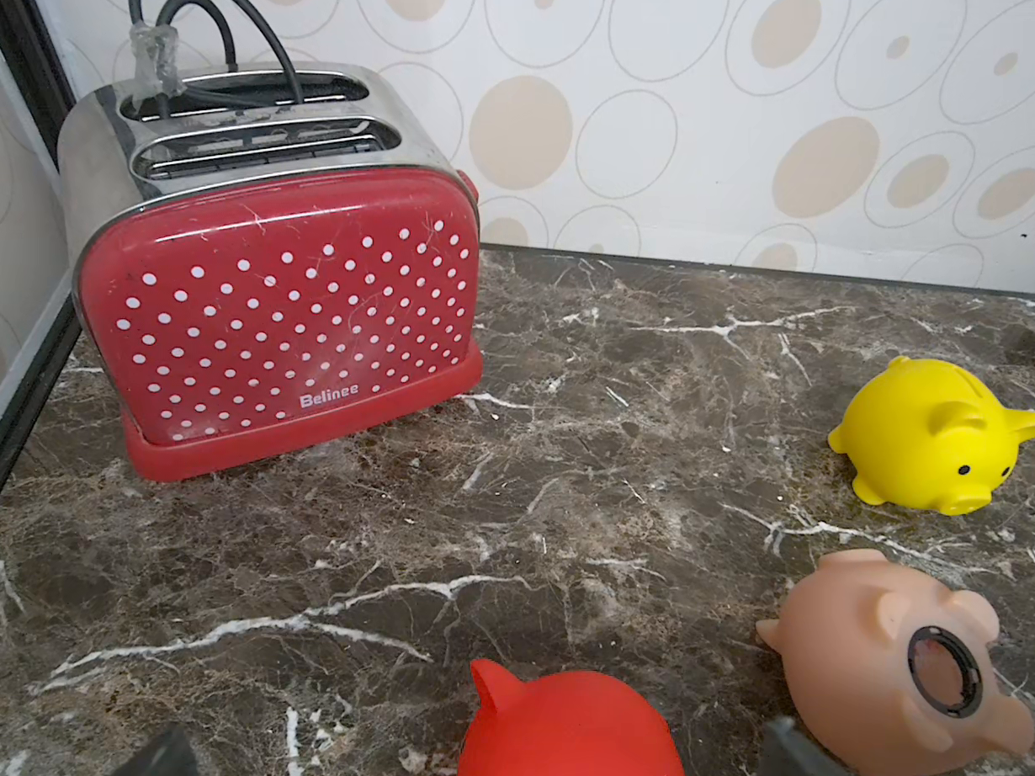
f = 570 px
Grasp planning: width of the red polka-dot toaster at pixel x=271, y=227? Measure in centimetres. 23.4
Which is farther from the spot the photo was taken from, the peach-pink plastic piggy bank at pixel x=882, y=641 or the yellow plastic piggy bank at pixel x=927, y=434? yellow plastic piggy bank
